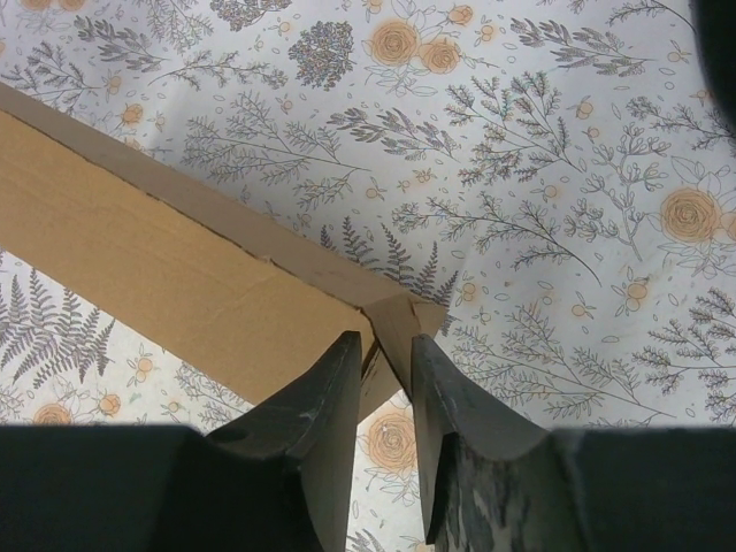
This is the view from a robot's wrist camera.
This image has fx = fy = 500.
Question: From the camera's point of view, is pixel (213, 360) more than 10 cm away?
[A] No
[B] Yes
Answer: B

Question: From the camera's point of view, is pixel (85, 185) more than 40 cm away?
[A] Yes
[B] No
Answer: B

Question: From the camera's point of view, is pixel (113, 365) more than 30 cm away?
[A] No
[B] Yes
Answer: B

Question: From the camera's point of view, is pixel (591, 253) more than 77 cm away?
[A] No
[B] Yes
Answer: A

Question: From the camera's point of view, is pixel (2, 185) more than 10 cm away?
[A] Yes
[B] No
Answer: A

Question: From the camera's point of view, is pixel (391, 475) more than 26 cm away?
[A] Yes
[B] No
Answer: A

